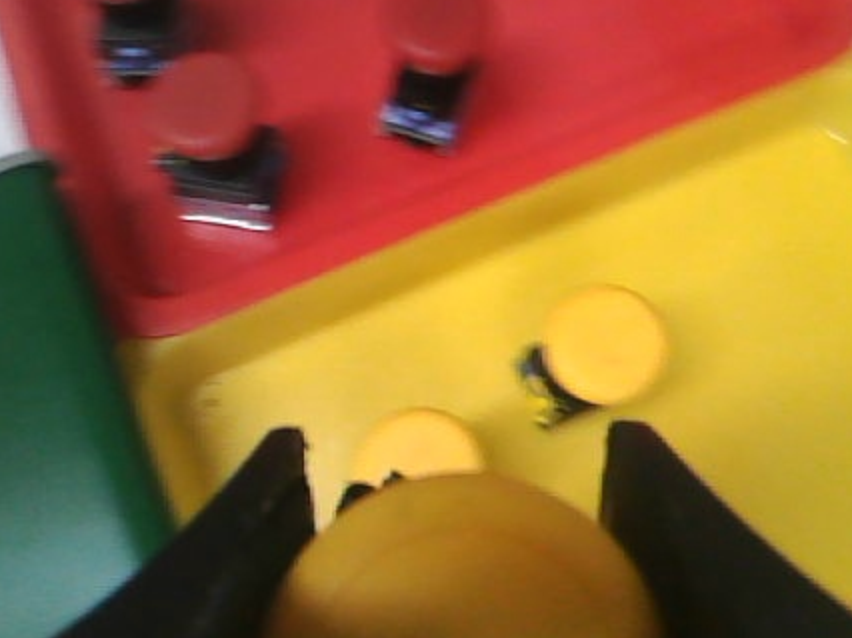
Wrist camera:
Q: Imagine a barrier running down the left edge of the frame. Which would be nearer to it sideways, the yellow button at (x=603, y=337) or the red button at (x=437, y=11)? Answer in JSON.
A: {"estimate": "the red button"}
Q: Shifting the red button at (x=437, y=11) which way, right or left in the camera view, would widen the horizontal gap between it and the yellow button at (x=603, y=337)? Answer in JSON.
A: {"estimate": "left"}
